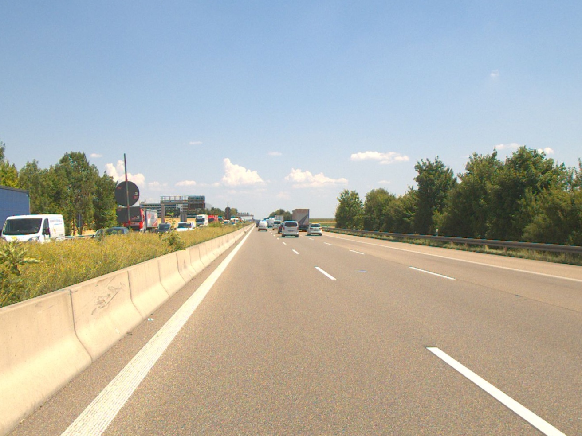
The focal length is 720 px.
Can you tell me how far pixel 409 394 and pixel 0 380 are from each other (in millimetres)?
3548

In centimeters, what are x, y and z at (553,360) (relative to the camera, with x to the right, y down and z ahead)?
(305, 158, 839)

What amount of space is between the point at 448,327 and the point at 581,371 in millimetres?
3398

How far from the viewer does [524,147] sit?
4966 cm

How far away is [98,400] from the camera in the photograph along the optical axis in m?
6.17

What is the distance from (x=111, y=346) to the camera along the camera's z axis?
880cm

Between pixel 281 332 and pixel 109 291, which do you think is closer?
pixel 109 291

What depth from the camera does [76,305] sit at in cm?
796

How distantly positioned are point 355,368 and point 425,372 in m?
0.74

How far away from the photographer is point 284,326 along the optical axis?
35.9ft

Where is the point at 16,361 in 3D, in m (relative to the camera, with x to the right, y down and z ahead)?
(-2.27, 1.13, 5.87)

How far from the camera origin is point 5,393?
541 centimetres

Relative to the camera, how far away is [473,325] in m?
11.2

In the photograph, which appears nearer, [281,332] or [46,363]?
[46,363]

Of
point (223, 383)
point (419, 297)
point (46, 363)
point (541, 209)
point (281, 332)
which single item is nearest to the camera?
point (46, 363)

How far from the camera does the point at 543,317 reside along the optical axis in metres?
12.4

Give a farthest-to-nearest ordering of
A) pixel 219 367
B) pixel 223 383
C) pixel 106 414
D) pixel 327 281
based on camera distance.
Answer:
pixel 327 281, pixel 219 367, pixel 223 383, pixel 106 414

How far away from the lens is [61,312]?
7362 mm

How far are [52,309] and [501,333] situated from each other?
252 inches

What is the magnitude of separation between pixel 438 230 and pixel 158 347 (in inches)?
2200

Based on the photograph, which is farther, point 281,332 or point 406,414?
point 281,332

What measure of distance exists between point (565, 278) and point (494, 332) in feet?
40.4

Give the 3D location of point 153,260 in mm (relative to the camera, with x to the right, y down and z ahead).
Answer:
(-2735, 800, 14171)
